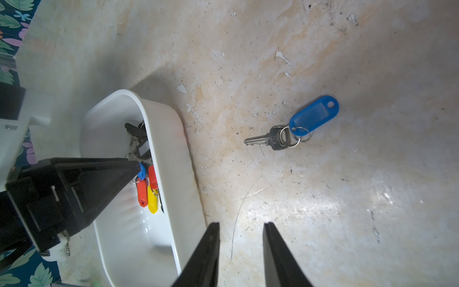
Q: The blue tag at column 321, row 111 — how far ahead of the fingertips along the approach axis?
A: Still 9 cm.
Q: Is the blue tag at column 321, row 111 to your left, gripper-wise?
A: no
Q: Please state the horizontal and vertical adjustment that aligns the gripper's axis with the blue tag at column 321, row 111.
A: Shift 8 cm to the right and 4 cm up.
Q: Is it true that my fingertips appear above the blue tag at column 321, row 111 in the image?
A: No.
